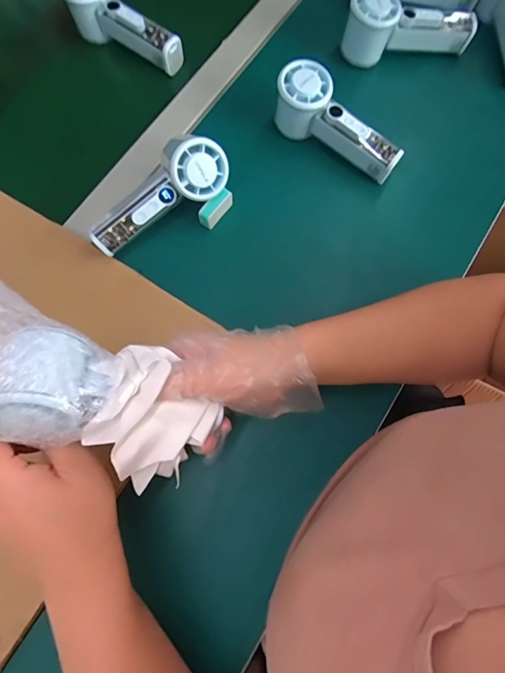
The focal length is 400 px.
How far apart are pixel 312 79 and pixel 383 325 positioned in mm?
269

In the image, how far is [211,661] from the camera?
332 millimetres

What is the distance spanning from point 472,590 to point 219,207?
1.211 feet

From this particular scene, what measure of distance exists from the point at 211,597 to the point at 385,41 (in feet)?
1.99

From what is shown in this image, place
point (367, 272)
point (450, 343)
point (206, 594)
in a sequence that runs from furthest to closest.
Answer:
point (367, 272)
point (206, 594)
point (450, 343)

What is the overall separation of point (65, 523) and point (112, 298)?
206mm

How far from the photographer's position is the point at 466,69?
1.597ft

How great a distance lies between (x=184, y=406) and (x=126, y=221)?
0.687 ft

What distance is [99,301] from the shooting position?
0.40 metres

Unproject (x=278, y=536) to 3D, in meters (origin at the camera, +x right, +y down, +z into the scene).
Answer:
(0.025, 0.190, 0.389)

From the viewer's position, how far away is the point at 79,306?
39.6 cm

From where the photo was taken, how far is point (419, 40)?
46.3 centimetres

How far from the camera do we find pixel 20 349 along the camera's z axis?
249 millimetres

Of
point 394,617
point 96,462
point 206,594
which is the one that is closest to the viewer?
point 394,617

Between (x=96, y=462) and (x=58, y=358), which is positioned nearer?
(x=58, y=358)

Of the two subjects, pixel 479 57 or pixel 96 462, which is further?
pixel 479 57

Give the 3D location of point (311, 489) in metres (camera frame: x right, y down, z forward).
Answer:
(0.058, 0.151, 0.401)

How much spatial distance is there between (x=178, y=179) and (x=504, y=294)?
12.18 inches

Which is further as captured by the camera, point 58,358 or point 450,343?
point 450,343

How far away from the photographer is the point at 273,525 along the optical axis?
1.285ft

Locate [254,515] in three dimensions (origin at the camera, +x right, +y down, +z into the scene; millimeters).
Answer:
(3, 172, 393)

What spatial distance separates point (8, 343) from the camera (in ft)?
0.81

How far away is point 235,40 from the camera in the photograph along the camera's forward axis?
0.49 meters
